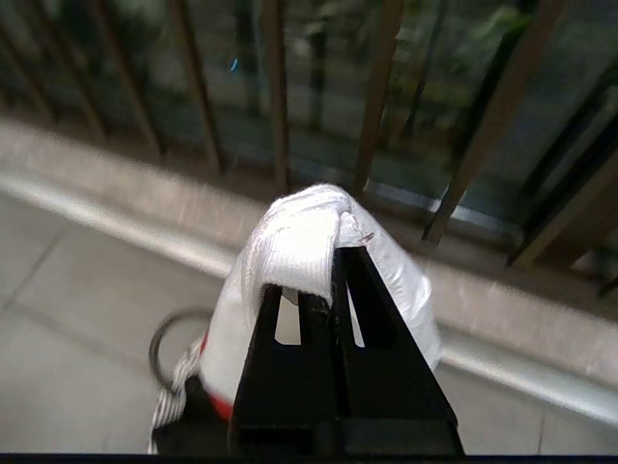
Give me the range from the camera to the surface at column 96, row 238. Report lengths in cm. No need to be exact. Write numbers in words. One hundred six centimetres
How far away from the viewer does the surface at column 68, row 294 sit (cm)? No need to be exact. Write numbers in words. Ninety-eight centimetres
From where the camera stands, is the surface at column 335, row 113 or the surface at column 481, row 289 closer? The surface at column 335, row 113
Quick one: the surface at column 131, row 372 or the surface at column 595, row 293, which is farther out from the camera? The surface at column 131, row 372
